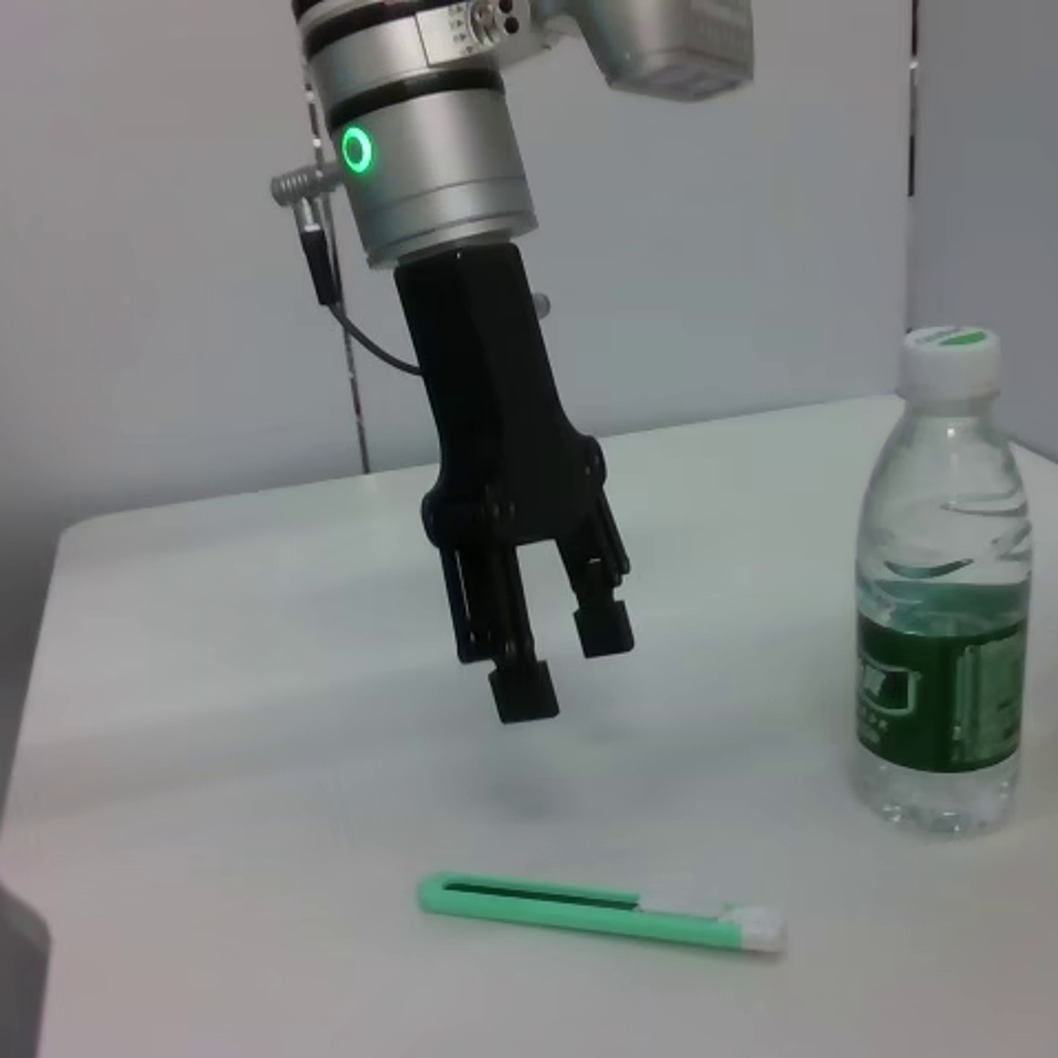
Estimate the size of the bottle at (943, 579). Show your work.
Real size ≈ 18.1 cm
Opposite edges: (938, 831), (949, 328)
Size in pixels = sqrt((949 - 938)^2 + (831 - 328)^2) = 503 px
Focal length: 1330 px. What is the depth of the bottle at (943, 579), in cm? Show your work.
Depth = focal length * real size / size in pixels = 1330 * 18.1 / 503 = 47.9 cm
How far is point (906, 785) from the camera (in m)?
0.483
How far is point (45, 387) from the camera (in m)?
0.854
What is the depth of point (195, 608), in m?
0.724
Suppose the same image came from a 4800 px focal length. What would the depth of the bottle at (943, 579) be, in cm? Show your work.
Depth = focal length * real size / size in pixels = 4800 * 18.1 / 503 = 172.7 cm
